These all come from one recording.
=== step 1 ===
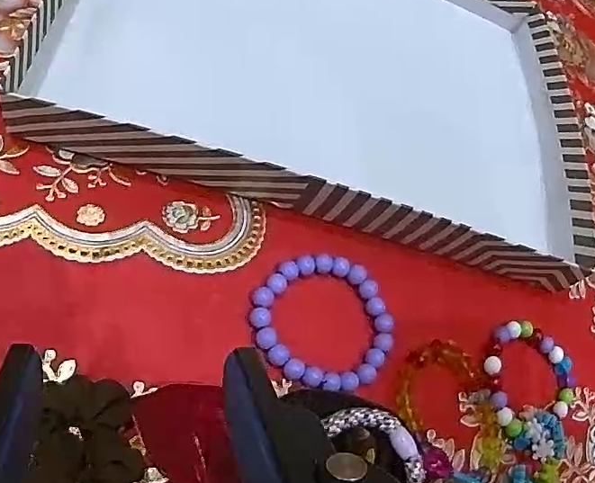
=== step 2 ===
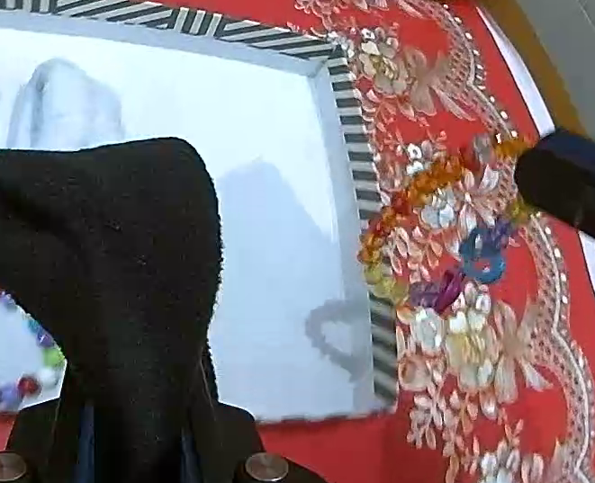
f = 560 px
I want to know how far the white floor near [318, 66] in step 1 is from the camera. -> Approximately 32.2cm
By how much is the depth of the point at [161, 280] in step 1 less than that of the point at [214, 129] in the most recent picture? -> 7.8cm
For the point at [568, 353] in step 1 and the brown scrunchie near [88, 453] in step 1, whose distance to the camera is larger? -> The point at [568, 353] in step 1
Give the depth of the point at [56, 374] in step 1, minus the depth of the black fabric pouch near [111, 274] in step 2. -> 11.9cm
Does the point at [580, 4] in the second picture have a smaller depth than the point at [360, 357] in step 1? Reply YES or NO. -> NO
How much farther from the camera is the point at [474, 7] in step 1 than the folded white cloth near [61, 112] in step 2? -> 16.7cm
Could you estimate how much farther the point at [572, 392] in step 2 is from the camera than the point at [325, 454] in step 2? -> Approximately 10.7cm
